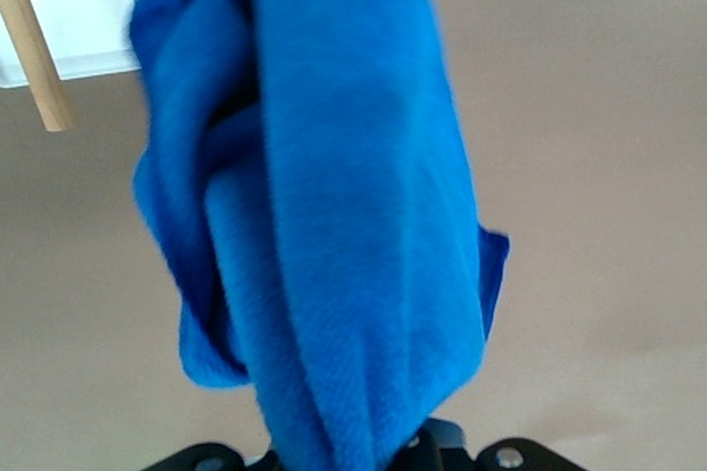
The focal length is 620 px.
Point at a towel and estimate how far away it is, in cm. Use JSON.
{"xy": [305, 190], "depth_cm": 11.9}
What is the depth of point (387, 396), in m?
0.102
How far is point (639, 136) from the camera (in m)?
0.514
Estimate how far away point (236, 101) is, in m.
0.152
